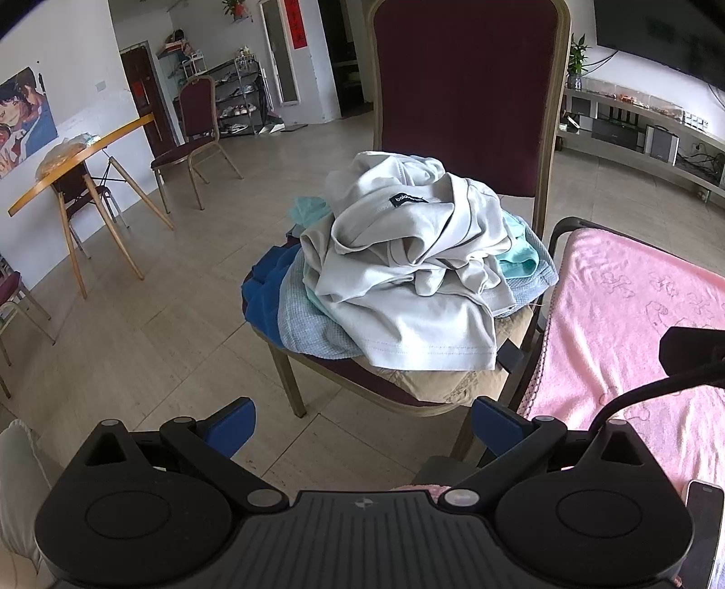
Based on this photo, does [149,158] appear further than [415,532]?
Yes

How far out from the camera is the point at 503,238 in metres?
0.313

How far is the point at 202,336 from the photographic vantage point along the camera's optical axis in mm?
1061

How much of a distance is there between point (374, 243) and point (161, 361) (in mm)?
1024

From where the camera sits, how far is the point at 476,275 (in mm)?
304

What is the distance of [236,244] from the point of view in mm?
1455

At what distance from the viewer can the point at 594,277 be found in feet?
1.495

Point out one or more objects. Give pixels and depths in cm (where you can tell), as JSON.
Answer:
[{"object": "light grey shirt", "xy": [408, 272]}, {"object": "pink towel", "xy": [635, 318], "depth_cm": 38.3}, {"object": "wooden table", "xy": [80, 158]}, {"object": "maroon chair", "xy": [462, 80], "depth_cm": 42.1}]

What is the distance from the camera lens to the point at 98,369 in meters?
1.023

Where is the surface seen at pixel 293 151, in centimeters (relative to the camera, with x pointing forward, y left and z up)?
(241.2, 55.6, 135.8)

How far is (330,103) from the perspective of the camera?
9.478ft

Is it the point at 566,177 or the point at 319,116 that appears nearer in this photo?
the point at 566,177

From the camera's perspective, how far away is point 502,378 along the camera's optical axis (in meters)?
0.321

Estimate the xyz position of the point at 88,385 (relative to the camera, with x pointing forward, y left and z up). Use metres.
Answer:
(0.972, 1.062, -0.243)

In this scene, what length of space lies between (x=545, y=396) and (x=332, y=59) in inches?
146.65

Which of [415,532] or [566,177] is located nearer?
[415,532]

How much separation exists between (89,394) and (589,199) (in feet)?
7.715

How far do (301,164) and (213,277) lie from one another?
48.24 inches
